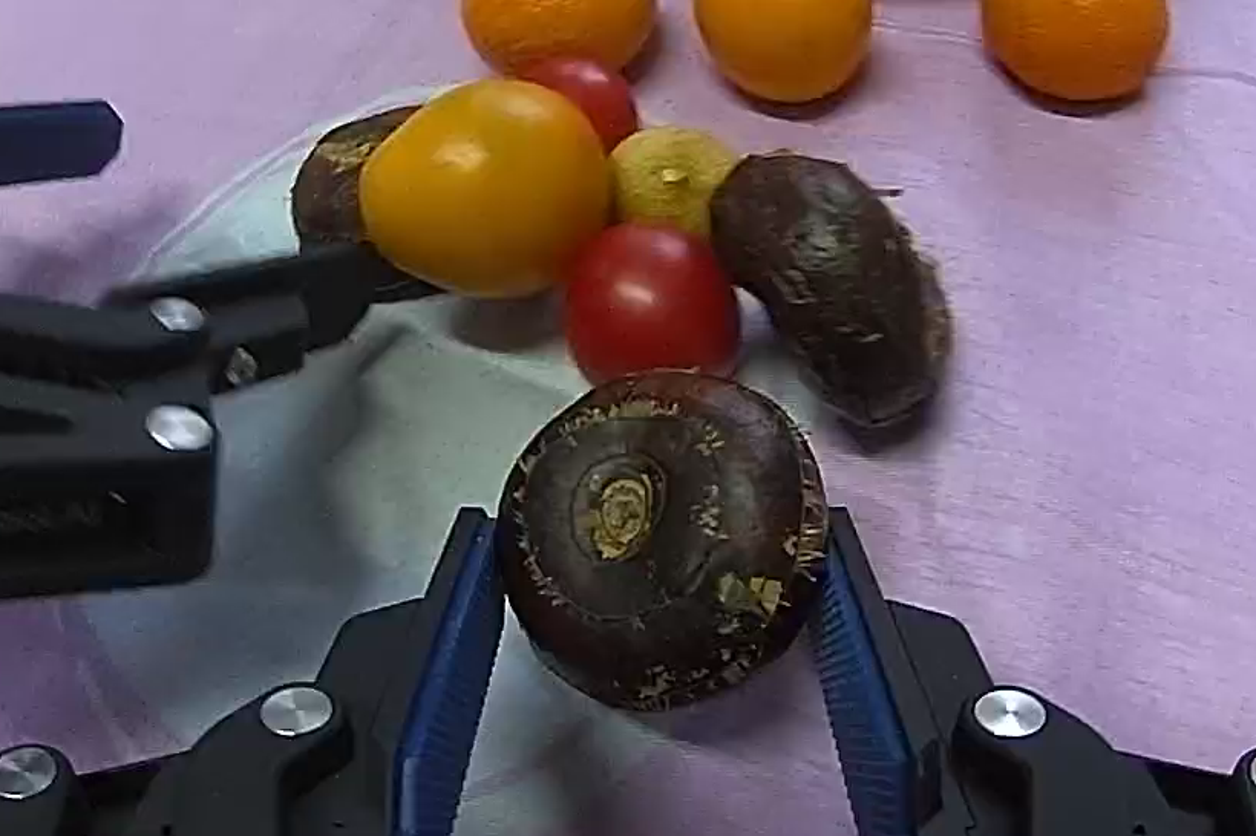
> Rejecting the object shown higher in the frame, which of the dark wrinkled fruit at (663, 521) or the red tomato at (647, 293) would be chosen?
the dark wrinkled fruit
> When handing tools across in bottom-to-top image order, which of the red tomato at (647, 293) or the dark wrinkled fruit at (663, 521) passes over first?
the dark wrinkled fruit
